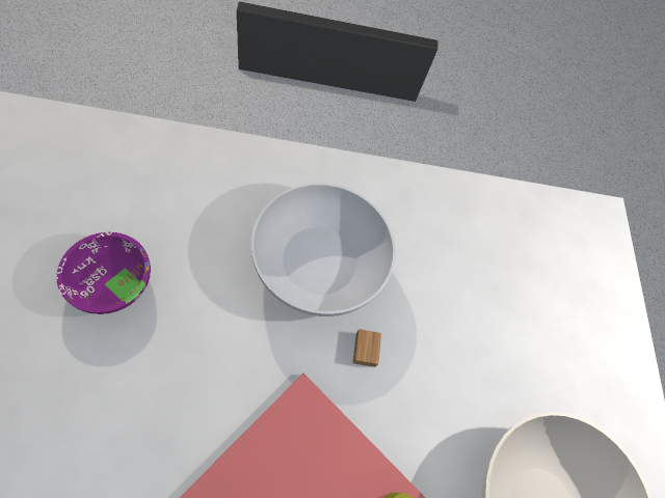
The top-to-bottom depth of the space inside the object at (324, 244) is 3.8 centimetres.
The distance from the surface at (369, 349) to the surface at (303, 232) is 14.6 centimetres.
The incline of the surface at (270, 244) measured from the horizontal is 34 deg.
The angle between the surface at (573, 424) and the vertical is 17 deg.
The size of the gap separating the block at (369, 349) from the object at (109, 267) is 20.9 centimetres.
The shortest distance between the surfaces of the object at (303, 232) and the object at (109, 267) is 9.8 centimetres.
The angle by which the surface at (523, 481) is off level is 0 deg.
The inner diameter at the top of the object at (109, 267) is 7.3 centimetres.
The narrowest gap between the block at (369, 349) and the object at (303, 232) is 1.9 centimetres.
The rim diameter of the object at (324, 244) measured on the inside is 14.1 centimetres.
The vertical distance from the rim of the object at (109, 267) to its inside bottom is 2.0 centimetres.
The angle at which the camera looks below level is 63 deg.
